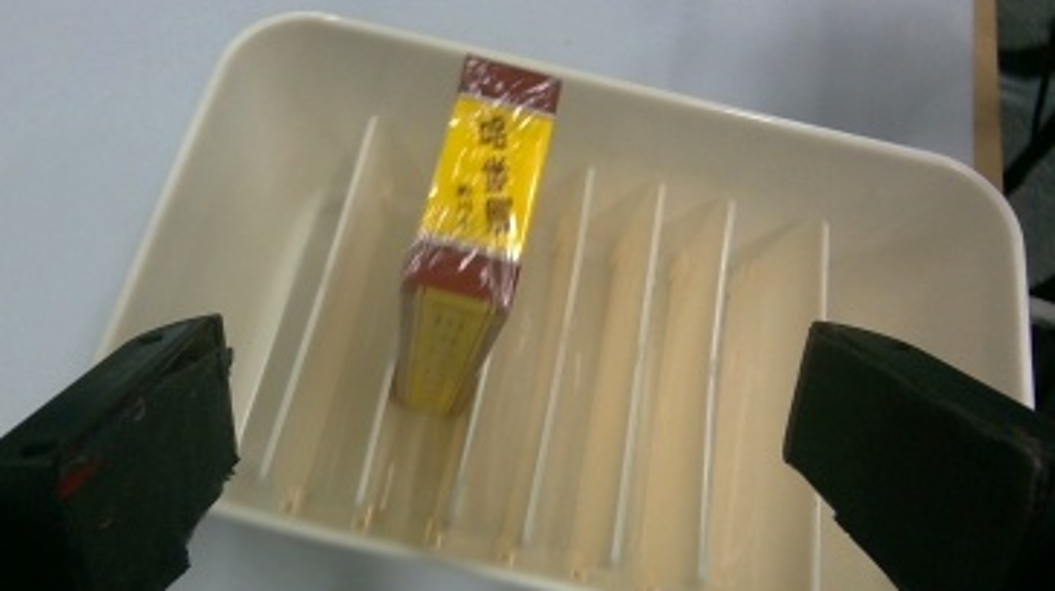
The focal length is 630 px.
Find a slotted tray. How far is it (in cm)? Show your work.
Location: (940, 215)
Endpoints: (518, 579), (629, 87)
Size in pixels = sqrt((629 - 518)^2 + (579 - 87)^2) = 504 px
Real size ≈ 15.0 cm
Depth = focal length * real size / size in pixels = 630 * 15.0 / 504 = 18.8 cm
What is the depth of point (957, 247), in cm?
19.3
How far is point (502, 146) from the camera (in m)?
0.138
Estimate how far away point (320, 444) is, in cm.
23.9
